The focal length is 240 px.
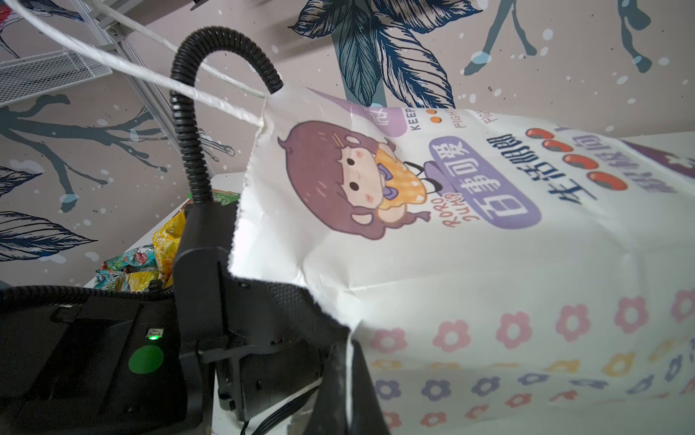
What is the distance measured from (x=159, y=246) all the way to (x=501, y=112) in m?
0.581

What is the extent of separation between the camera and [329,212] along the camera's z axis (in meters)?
0.113

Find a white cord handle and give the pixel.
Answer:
(112, 64)

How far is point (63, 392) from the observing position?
0.106m

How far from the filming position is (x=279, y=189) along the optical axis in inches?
4.32

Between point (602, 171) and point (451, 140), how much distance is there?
8.7 centimetres

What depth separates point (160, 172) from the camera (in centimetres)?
71.2

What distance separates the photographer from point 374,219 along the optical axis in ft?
0.380

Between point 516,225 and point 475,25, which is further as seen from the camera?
point 475,25

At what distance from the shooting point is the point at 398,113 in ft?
0.682

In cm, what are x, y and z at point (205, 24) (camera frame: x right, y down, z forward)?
(-30.6, -38.9, 53.1)

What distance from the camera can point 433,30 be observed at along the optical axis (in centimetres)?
40.4

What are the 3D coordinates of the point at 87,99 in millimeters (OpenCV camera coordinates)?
(-611, -254, 573)

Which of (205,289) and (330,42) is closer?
(205,289)

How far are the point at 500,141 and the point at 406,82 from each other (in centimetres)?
34.1

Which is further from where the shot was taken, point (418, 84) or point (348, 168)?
point (418, 84)

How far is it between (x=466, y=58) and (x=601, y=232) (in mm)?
409

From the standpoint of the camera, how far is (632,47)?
13.25 inches
